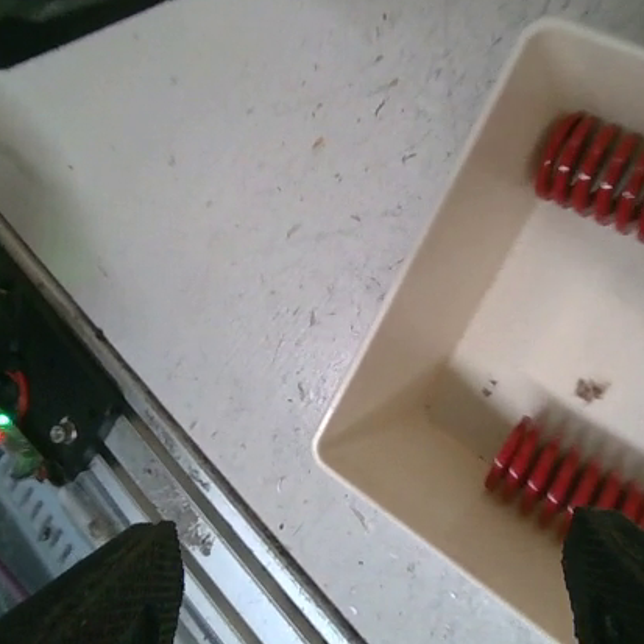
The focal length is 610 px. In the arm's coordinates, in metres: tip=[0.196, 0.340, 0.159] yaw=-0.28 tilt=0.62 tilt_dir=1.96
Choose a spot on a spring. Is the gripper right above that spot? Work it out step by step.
Spring: at (604, 170)
Where the gripper would land: (516, 430)
Error right in the picture ≈ 0.030 m
Error up in the picture ≈ 0.087 m
Picture right, in the arm's axes = (cos(yaw), sin(yaw)) = (cos(-0.28), sin(-0.28)) = (0.961, -0.276)
Picture up, in the arm's axes = (-sin(yaw), cos(yaw)) = (0.276, 0.961)
Move = error right * picture right + error up * picture up = 0.030 * (0.961, -0.276) + 0.087 * (0.276, 0.961) = (0.053, 0.075) m
New position = tip + move = (0.196, 0.340) + (0.053, 0.075) = (0.249, 0.415) m
Distance to move = sqrt(0.053^2 + 0.075^2) = 0.092 m
Lined up (within 0.02 m)? 0.092 >= 0.02, so no
